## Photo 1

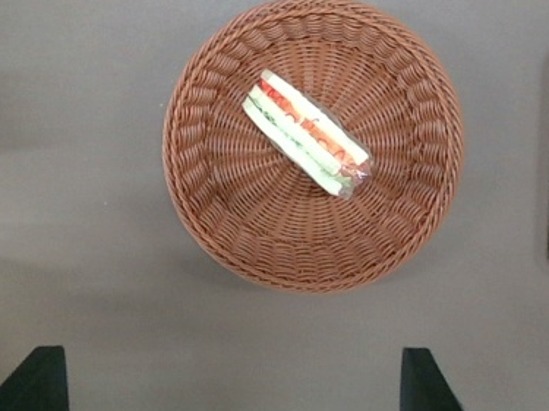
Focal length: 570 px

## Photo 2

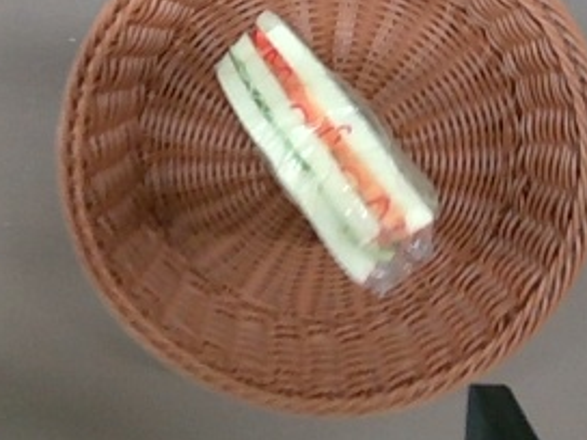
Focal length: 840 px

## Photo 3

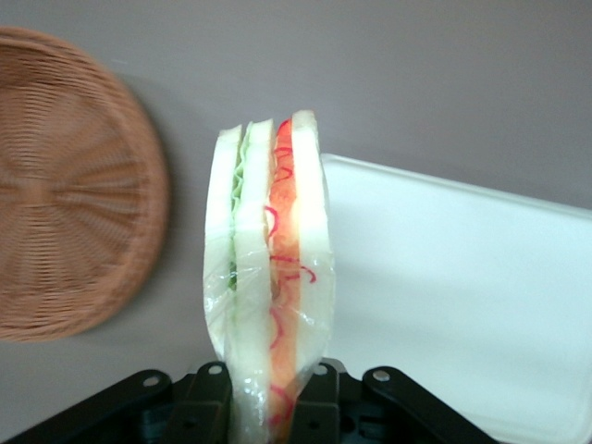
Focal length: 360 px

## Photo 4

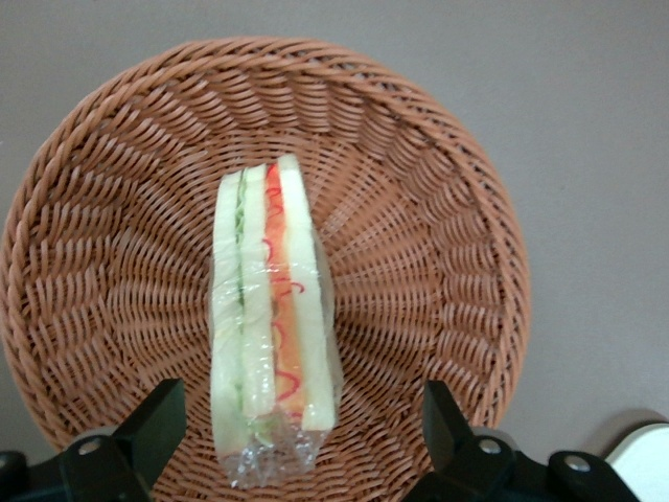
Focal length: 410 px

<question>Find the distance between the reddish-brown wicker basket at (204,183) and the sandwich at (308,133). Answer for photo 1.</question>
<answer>14.2 cm</answer>
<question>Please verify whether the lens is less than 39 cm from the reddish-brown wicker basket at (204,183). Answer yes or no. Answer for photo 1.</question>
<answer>no</answer>
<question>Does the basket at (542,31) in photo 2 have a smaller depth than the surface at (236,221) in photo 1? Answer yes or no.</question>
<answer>yes</answer>
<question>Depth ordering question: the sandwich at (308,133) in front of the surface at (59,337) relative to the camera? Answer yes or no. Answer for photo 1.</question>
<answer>yes</answer>
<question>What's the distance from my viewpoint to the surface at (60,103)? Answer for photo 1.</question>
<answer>59.3 cm</answer>
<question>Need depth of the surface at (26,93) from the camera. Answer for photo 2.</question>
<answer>48.7 cm</answer>
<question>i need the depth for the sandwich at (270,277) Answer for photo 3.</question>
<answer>12.4 cm</answer>
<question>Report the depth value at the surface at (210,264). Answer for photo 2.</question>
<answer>51.1 cm</answer>
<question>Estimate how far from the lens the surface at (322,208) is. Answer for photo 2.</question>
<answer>39.2 cm</answer>
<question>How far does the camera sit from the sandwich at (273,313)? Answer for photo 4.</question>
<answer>17.3 cm</answer>
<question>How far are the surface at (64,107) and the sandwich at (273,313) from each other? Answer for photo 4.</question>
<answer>20.7 cm</answer>
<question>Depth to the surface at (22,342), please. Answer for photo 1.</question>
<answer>66.2 cm</answer>
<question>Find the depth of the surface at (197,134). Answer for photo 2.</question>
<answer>48.0 cm</answer>
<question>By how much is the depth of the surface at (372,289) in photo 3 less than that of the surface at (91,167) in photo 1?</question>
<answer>22.2 cm</answer>
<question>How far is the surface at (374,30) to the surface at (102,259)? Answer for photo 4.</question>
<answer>22.6 cm</answer>
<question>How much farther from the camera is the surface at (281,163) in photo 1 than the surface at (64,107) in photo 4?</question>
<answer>33.8 cm</answer>
